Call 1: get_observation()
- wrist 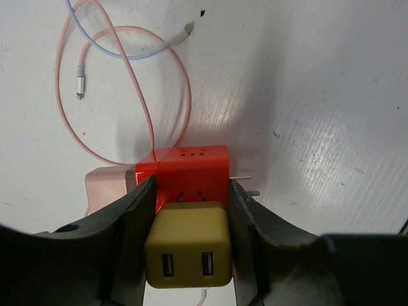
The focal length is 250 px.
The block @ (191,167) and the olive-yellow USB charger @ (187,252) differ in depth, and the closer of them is the olive-yellow USB charger.
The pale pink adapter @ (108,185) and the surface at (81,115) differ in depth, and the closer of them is the pale pink adapter @ (108,185).
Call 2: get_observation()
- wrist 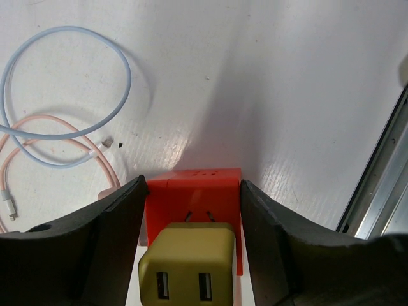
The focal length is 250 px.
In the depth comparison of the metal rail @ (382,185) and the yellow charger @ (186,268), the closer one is the yellow charger.
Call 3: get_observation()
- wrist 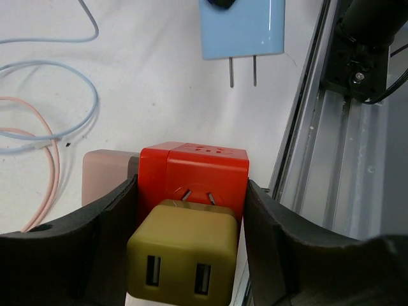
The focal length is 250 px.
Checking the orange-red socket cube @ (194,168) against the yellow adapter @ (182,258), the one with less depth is the yellow adapter.
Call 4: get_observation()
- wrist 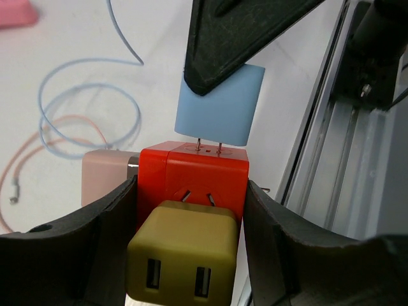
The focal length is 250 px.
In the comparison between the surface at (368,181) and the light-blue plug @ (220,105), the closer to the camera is the light-blue plug @ (220,105).
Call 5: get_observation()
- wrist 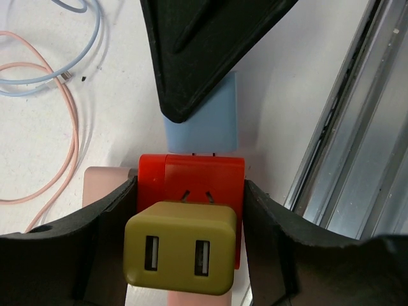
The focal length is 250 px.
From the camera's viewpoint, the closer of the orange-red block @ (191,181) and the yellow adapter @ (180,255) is the yellow adapter.
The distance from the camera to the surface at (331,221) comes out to 17.7 cm.
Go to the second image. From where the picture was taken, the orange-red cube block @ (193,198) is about 13.7 cm away.
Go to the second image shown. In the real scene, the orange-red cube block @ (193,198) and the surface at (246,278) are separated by 12.1 cm, point to point.
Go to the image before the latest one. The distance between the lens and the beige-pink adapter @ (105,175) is 15.7 cm.
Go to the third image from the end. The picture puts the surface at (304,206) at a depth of 22.2 cm.
